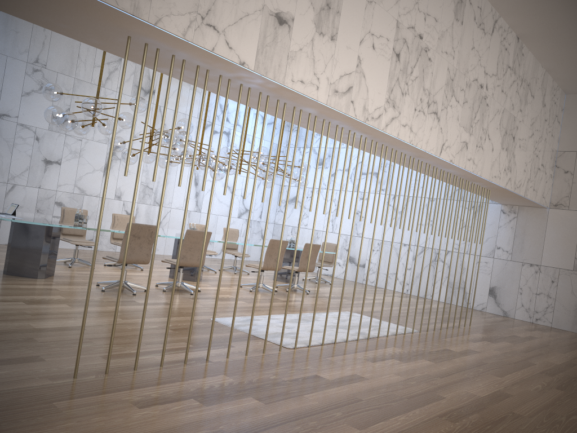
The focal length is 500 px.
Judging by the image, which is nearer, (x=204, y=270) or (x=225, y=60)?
(x=225, y=60)

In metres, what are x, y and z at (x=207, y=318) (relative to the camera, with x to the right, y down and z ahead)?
(-1.00, 1.26, 6.18)

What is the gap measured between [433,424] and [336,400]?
73 cm

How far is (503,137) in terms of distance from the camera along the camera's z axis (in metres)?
8.38

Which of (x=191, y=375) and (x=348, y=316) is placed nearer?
(x=191, y=375)

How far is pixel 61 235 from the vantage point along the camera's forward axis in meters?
8.89

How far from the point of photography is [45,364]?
146 inches

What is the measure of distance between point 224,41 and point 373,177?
10387 millimetres

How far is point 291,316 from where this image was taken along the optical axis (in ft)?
23.1

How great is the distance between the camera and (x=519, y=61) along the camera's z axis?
8579mm

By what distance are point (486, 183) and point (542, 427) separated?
5216 mm

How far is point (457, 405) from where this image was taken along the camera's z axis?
4.25m

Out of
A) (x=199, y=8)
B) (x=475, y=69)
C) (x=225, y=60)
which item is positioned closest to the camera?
(x=199, y=8)

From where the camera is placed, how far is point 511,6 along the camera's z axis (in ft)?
24.3

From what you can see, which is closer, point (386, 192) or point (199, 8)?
point (199, 8)

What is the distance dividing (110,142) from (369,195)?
4806mm

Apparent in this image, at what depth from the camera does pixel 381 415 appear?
147 inches

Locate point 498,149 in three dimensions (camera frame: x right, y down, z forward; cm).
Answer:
(347, -111, 827)

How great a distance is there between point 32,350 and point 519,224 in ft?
33.5

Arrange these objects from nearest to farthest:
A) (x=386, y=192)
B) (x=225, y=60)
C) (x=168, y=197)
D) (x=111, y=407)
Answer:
(x=111, y=407) → (x=225, y=60) → (x=386, y=192) → (x=168, y=197)

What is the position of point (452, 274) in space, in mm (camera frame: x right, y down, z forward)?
(3960, 1392, 12048)

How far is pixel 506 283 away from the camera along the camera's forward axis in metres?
11.2

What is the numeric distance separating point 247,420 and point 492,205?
9868mm
